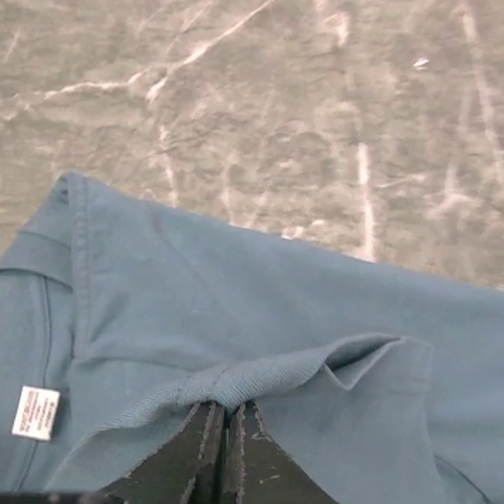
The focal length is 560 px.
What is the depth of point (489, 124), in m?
0.389
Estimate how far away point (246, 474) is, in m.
0.088
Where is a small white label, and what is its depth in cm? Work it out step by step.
Location: (37, 412)
Endpoints: (30, 438), (41, 390)
Apparent size = sqrt((41 - 30)^2 + (438 - 390)^2) = 49 px
Physical size: about 2.6 cm
Depth = focal length * physical size / apparent size = 560 * 2.6 / 49 = 29.7 cm
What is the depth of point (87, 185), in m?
0.325
